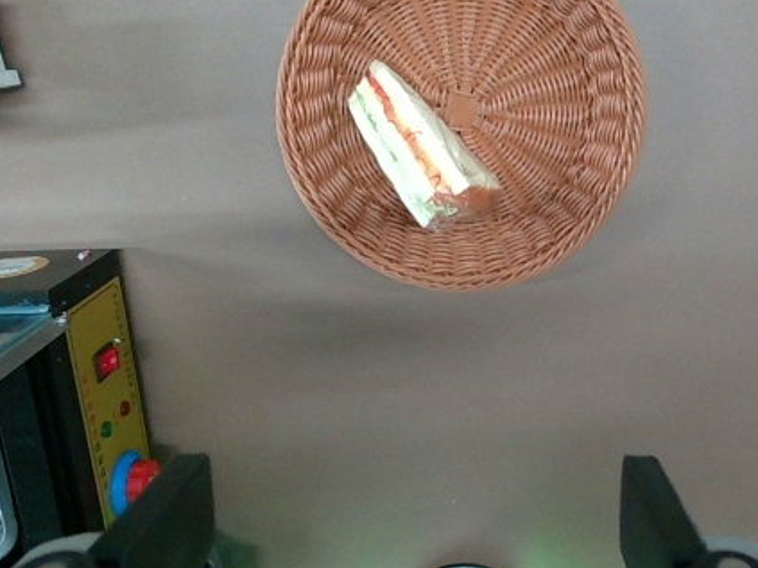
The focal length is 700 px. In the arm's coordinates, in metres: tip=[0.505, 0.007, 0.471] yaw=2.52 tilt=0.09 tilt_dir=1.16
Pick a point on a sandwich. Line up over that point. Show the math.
Sandwich: pixel (420, 147)
Where the gripper would land: (445, 198)
Error right in the image ≈ -0.018 m
Error up in the image ≈ 0.034 m
Image right, in the arm's axes = (cos(yaw), sin(yaw)) = (cos(2.52), sin(2.52)) = (-0.813, 0.582)
Image up, in the arm's axes = (-sin(yaw), cos(yaw)) = (-0.582, -0.813)
Move = error right × image right + error up × image up = -0.018 × (-0.813, 0.582) + 0.034 × (-0.582, -0.813) = (-0.005, -0.038) m
Goal = tip + move = (0.505, 0.007) + (-0.005, -0.038) = (0.500, -0.031) m
Distance to move = √((-0.005)² + (-0.038)²) = 0.038 m
Lined up before the move (within 0.02 m)? 0.038 ≥ 0.02, so no
